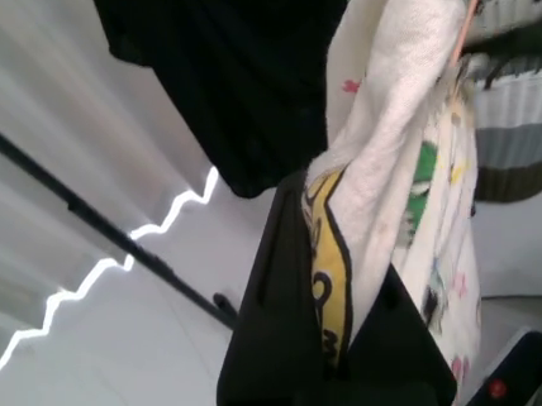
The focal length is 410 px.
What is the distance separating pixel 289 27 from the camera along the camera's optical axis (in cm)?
64.0

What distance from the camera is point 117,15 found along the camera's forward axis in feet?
2.25

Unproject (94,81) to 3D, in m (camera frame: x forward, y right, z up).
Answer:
(1.249, -0.538, 0.370)

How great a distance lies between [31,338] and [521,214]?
1.68 metres

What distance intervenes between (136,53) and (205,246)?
0.84 meters

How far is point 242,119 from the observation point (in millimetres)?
835

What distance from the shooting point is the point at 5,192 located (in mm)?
1277

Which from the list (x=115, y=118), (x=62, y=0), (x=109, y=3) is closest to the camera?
(x=109, y=3)

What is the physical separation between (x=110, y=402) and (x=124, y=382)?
67mm

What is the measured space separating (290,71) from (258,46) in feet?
0.22

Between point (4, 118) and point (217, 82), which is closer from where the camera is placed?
point (217, 82)

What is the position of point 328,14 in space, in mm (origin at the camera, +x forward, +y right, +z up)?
(604, 85, 280)

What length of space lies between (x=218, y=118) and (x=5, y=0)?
62.9cm

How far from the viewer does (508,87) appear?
2.798ft

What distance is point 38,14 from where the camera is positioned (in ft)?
3.41

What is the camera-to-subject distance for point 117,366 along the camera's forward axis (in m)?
1.32

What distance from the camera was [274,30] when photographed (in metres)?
0.65

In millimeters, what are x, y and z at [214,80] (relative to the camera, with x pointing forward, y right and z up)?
(757, -104, 226)

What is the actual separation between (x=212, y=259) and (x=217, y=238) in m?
0.08

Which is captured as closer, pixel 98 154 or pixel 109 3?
pixel 109 3

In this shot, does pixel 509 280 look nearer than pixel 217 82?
No

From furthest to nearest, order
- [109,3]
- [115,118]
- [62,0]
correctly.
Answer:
[115,118] → [62,0] → [109,3]

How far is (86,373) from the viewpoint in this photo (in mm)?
1347
